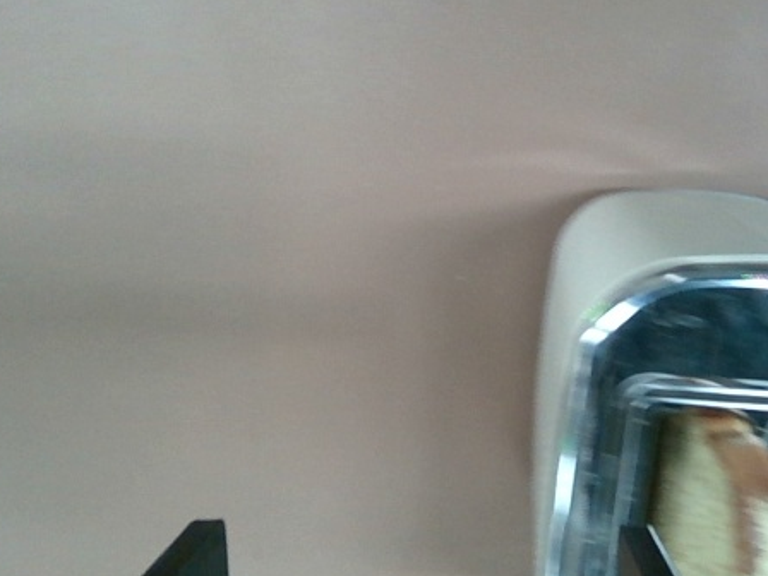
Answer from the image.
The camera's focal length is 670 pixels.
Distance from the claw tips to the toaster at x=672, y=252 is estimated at 5.7 inches.
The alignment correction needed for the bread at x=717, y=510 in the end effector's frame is 3.9 inches right and 1.0 inches down.
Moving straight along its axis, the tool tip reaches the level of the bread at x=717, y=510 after 2.8 inches.
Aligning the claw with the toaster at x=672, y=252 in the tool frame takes 3.5 inches right and 2.6 inches up.
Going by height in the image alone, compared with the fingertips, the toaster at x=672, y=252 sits higher.
